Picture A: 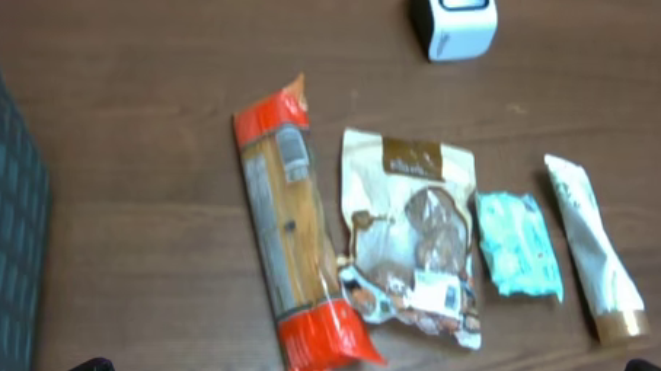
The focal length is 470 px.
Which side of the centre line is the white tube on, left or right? right
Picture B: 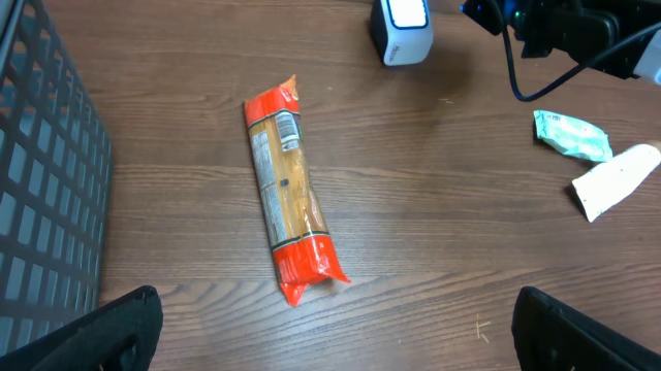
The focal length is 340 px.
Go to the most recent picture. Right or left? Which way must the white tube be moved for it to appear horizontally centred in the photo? left
